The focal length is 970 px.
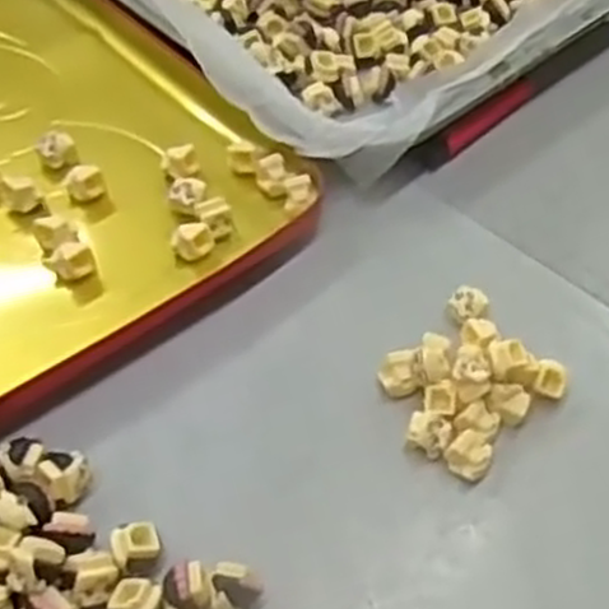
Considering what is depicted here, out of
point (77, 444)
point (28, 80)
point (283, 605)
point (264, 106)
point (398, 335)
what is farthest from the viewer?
point (28, 80)

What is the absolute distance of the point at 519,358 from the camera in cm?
34.9

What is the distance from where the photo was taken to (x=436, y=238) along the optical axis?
1.356ft

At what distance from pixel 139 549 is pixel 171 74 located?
238mm

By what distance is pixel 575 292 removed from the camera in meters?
0.40

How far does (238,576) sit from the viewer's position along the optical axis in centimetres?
30.1

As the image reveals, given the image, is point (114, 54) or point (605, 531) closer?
point (605, 531)

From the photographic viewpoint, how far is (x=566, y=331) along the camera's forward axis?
38.4 centimetres

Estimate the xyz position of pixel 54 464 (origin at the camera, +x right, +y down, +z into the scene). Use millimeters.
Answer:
(-80, 51, 323)

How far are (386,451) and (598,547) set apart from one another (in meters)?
0.08

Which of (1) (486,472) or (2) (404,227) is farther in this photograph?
(2) (404,227)

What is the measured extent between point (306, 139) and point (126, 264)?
3.53 inches

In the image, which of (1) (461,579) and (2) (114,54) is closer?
(1) (461,579)

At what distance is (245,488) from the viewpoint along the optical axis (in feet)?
1.11

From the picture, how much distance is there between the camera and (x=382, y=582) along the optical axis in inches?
12.58

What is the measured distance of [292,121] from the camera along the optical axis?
41.5cm

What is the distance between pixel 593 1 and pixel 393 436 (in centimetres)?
26.5

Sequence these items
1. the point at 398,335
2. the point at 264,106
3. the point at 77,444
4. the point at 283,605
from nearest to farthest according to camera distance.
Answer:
1. the point at 283,605
2. the point at 77,444
3. the point at 398,335
4. the point at 264,106

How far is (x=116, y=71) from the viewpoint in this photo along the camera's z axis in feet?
1.58

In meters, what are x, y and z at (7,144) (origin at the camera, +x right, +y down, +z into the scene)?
(-0.131, -0.071, 0.448)

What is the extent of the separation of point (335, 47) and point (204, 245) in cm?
13.5

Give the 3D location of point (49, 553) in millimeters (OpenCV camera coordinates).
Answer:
(-75, 74, 298)
